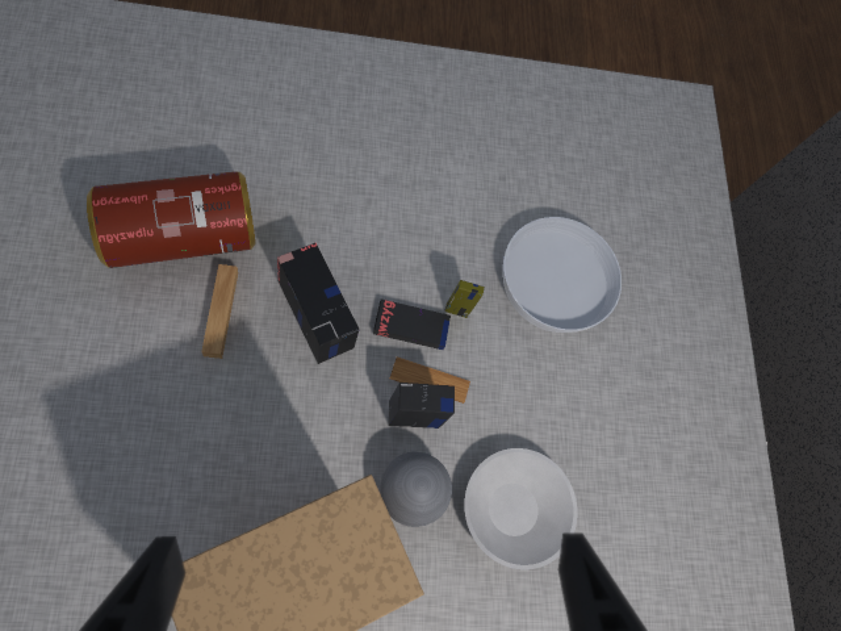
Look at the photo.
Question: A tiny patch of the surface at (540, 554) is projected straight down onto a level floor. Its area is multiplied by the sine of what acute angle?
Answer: 45°

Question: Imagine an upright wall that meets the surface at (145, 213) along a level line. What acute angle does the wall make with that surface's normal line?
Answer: 16°

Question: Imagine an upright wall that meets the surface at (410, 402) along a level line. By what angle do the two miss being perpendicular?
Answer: 2°

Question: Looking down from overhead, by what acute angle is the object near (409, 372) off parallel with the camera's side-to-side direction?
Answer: 16°

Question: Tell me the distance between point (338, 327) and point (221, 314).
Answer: 10 cm

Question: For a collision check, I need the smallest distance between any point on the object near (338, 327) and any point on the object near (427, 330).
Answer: 2 cm

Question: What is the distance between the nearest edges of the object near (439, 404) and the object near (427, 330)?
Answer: 5 cm

